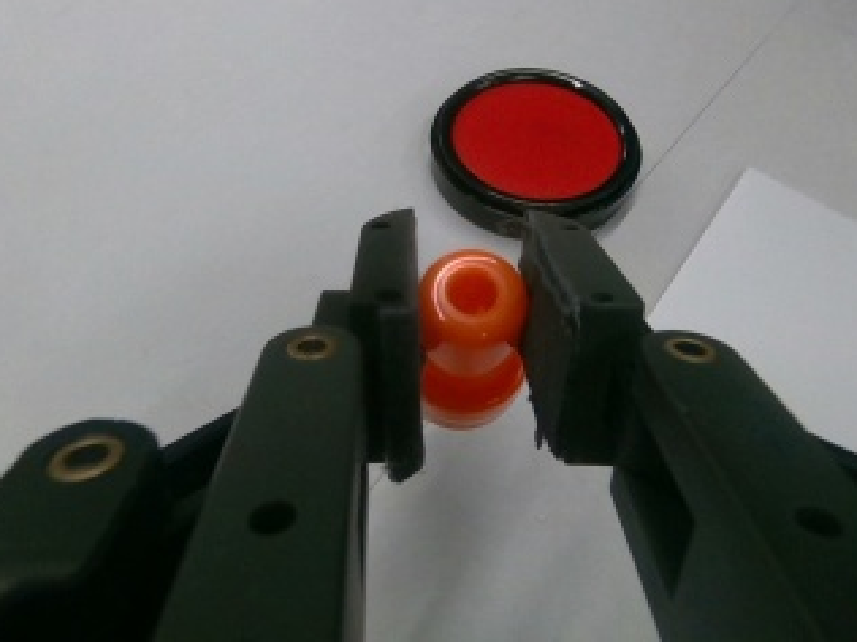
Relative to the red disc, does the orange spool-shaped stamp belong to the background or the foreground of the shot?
the foreground
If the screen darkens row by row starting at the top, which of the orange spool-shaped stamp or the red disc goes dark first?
the red disc
